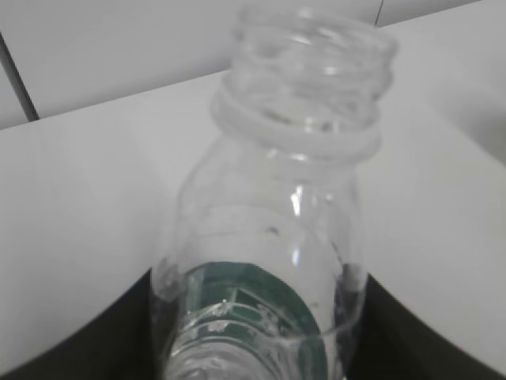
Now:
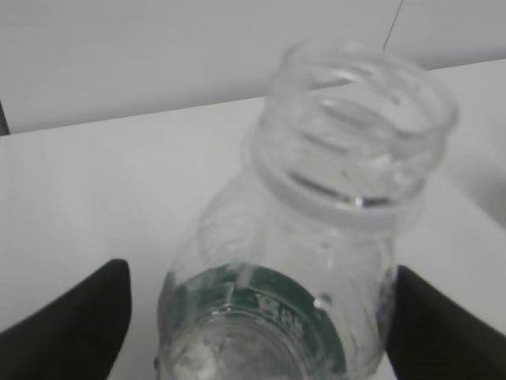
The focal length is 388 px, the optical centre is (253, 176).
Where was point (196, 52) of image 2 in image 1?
[200, 35]
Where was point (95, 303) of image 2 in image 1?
on the gripper
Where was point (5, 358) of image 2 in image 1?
on the gripper
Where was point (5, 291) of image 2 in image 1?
[63, 270]
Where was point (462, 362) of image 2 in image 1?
on the gripper
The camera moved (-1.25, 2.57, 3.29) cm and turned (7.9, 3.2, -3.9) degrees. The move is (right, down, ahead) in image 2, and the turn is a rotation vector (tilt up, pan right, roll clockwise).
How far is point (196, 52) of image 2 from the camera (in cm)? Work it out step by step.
Same point in image 1: (200, 35)
Lens distortion: small
Corrected for the turn = (200, 35) rotated by (-7.9, -3.2, 3.9) degrees = (188, 88)
Parallax in y = 88 − 52 = 36 px
Pixels from centre = 88 − 176 = -88 px
Depth = (focal length × move down − pixels from centre × move ahead) / parallax = (388 × 2.57 − (-88) × 3.29) / 36 = (997.16 − (-289.52)) / 36 = 1286.68 / 36 = 35.7 cm
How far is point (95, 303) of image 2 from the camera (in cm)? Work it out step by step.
Same point in image 1: it moves with the camera, so can't triangulate
Depth by eye ≈ 9.4 cm
